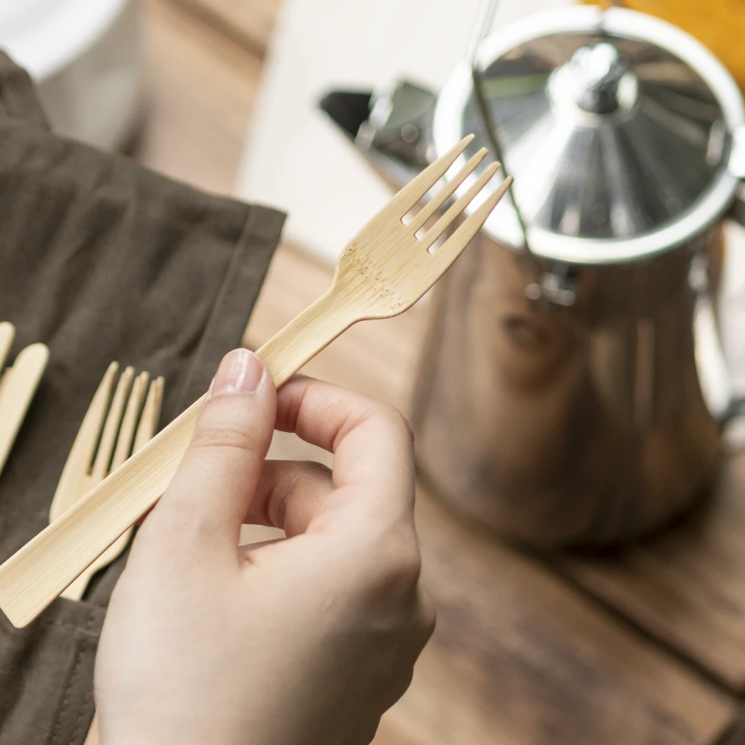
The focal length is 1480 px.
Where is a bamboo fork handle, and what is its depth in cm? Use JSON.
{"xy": [143, 478], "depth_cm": 35.4}
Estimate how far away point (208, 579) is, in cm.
33.3
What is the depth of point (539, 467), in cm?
46.5
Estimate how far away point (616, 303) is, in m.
0.40
